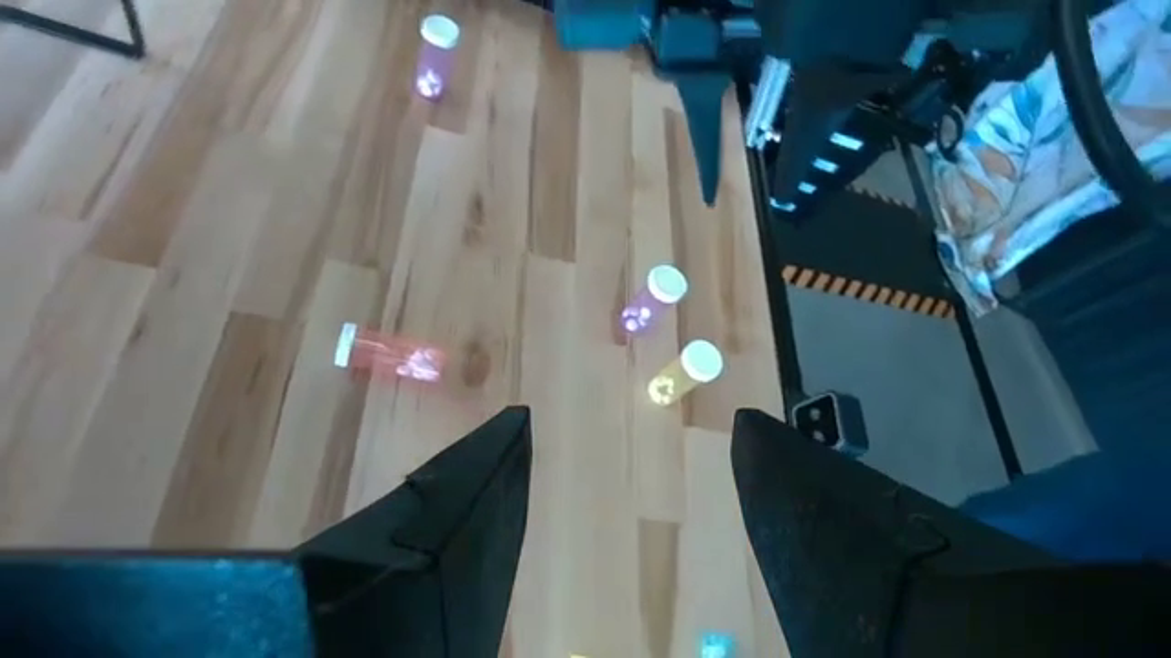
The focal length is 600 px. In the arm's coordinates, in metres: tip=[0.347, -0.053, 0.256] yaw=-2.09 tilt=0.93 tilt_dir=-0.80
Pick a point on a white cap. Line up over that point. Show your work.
White cap: at (701, 357)
Going straight down, the gripper lands at: (437, 596)
Error right in the picture ≈ 0.145 m
Error up in the picture ≈ 0.146 m
Picture right, in the arm's axes = (cos(yaw), sin(yaw)) = (cos(-2.09), sin(-2.09)) = (-0.496, -0.868)
Picture up, in the arm's axes = (-sin(yaw), cos(yaw)) = (0.868, -0.496)
Move = error right * picture right + error up * picture up = 0.145 * (-0.496, -0.868) + 0.146 * (0.868, -0.496) = (0.055, -0.198) m
Target = tip + move = (0.347, -0.053) + (0.055, -0.198) = (0.402, -0.251) m
Length of the move = sqrt(0.055^2 + (-0.198)^2) = 0.205 m
Lined up to begin with (within 0.02 m)? 0.205 >= 0.02, so no
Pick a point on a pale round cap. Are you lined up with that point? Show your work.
Pale round cap: at (441, 30)
Going straight down, the gripper lands at: (437, 596)
Error right in the picture ≈ -0.057 m
Error up in the picture ≈ 0.381 m
Picture right, in the arm's axes = (cos(yaw), sin(yaw)) = (cos(-2.09), sin(-2.09)) = (-0.496, -0.868)
Picture up, in the arm's axes = (-sin(yaw), cos(yaw)) = (0.868, -0.496)
Move = error right * picture right + error up * picture up = -0.057 * (-0.496, -0.868) + 0.381 * (0.868, -0.496) = (0.359, -0.140) m
Target = tip + move = (0.347, -0.053) + (0.359, -0.140) = (0.706, -0.193) m
Length of the move = sqrt(0.359^2 + (-0.140)^2) = 0.385 m
Lined up (within 0.02 m)? 0.385 >= 0.02, so no
